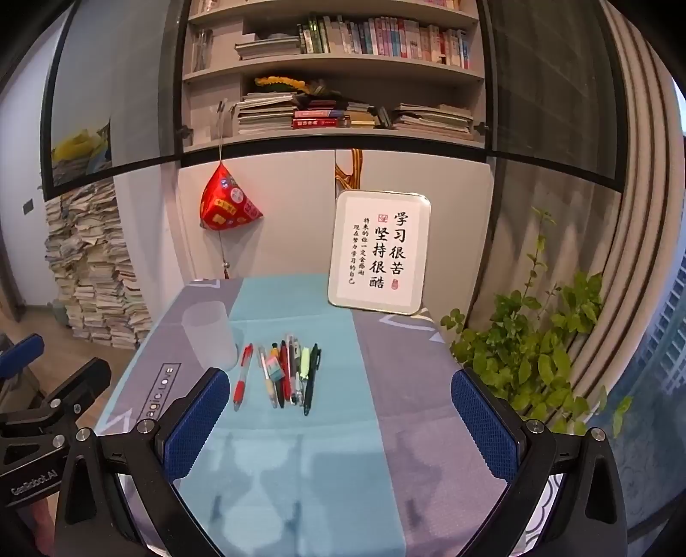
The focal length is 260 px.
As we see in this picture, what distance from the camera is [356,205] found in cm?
51.5

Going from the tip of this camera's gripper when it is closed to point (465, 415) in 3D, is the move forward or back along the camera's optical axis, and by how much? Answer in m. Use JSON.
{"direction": "back", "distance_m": 0.037}

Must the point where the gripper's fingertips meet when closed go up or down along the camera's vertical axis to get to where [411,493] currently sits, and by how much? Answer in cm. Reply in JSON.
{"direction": "down", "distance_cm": 18.4}

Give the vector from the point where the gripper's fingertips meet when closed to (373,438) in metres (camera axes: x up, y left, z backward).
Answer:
(-0.144, -0.038, -0.162)

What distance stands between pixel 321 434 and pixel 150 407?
26.5 cm

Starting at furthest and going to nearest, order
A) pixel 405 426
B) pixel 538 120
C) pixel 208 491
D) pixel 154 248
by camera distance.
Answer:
pixel 154 248 > pixel 538 120 > pixel 405 426 > pixel 208 491

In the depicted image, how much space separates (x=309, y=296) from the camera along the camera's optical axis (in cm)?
57.7

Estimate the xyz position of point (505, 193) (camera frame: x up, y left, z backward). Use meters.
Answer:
(0.350, -0.581, -0.759)

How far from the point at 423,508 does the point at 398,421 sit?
0.126 m

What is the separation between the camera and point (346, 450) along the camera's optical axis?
27.7cm

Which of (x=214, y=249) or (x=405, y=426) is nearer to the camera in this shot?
(x=405, y=426)

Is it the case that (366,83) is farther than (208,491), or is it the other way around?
(366,83)

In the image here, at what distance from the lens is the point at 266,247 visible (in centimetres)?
82.8

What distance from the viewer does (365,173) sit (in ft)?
2.389

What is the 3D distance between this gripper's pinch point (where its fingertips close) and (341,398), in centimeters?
24.5

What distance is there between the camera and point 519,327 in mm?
503

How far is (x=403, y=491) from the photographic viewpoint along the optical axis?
0.740 ft

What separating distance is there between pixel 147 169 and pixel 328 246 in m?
0.659

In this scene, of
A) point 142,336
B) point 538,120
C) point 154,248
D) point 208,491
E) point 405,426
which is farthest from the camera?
point 142,336

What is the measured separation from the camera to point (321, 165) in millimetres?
708

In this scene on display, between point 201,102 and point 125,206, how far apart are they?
439 mm

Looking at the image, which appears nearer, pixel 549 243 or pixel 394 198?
pixel 394 198

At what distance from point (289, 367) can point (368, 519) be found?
24.7 cm

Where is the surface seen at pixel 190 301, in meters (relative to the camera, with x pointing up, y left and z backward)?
(-0.022, 0.356, -0.552)

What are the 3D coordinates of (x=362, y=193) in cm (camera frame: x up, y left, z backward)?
(20.2, -4.3, -51.1)

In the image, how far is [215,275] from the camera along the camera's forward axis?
2.858 feet

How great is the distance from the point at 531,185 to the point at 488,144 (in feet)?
0.660
